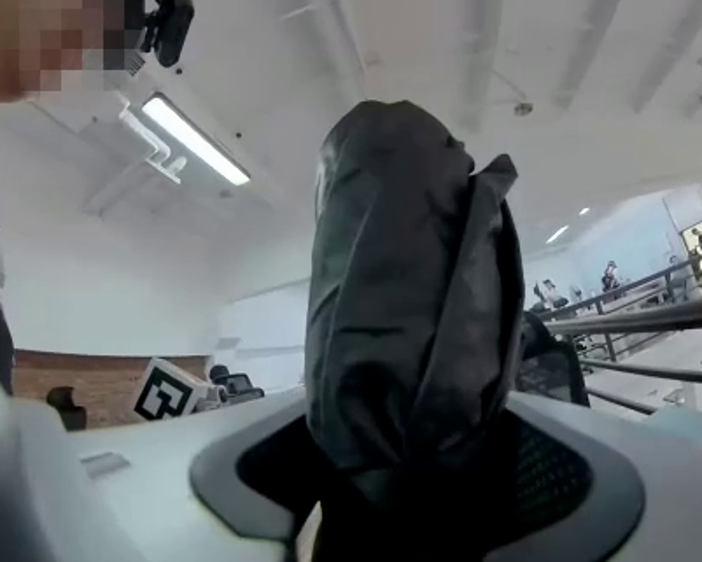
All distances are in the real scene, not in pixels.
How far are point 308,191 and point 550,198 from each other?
3287 mm

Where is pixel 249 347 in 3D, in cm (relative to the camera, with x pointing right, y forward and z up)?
(-157.7, 407.1, -101.7)

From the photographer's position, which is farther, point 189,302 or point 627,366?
point 189,302

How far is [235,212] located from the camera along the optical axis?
3769 mm

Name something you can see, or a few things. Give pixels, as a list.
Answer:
- umbrella (410, 295)

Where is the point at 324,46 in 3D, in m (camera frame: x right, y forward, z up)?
(-0.329, 1.799, 1.953)

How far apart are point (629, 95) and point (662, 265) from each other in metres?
3.147

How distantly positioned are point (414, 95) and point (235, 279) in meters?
3.246

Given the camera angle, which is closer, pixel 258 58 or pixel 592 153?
pixel 258 58

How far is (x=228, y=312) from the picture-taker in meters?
3.889

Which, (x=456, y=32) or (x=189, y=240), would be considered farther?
(x=189, y=240)

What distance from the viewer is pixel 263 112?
2.374 metres

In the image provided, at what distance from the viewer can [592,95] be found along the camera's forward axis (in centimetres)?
216.9

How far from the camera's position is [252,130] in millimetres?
2543

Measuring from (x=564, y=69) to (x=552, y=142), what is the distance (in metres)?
1.041

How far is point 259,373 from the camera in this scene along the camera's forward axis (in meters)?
4.160

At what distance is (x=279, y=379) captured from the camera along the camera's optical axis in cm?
447.2

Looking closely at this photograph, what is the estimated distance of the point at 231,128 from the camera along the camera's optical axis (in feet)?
8.088
